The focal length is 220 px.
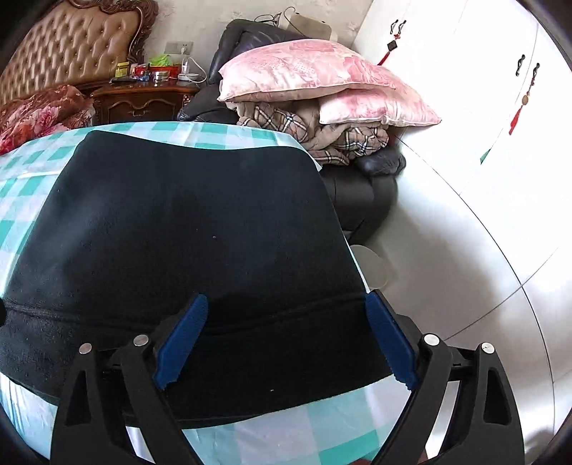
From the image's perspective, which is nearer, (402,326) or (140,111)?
(402,326)

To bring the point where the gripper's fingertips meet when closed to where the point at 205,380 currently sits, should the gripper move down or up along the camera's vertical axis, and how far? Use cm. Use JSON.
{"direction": "down", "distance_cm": 2.9}

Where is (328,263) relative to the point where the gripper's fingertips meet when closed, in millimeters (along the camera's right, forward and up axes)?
(23, 5, 20)

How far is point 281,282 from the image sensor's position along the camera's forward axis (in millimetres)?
124

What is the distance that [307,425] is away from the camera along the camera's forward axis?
0.123 meters

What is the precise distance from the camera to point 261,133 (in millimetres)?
462

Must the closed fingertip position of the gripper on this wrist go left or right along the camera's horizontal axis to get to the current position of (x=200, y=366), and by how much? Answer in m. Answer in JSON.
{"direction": "left", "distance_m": 0.042}

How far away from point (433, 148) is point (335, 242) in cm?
85.2

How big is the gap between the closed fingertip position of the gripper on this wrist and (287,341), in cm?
3.4

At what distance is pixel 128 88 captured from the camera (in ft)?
2.154

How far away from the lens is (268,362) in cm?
8.9

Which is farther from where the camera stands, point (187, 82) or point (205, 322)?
point (187, 82)

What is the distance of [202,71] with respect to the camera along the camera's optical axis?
2.970ft

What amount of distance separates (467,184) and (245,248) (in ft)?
2.676

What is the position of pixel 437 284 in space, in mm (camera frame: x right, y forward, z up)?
(574, 696, -185)

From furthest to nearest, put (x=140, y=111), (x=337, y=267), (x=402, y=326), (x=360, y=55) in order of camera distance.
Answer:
(x=140, y=111), (x=360, y=55), (x=337, y=267), (x=402, y=326)

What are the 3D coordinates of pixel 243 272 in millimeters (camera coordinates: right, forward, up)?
(-26, 127, -21)

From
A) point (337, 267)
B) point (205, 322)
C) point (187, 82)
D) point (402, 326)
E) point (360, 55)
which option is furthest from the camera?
point (187, 82)

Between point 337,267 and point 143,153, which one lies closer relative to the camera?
point 337,267

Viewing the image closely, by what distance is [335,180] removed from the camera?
0.741 metres

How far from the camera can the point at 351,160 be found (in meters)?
0.818

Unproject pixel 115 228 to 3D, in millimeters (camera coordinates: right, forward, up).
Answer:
(-122, 120, 6)

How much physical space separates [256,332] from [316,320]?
3.1 centimetres

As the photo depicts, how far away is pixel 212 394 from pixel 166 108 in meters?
1.141

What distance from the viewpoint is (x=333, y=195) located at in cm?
73.8

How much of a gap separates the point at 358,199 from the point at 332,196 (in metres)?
0.125

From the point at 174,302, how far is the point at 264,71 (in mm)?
660
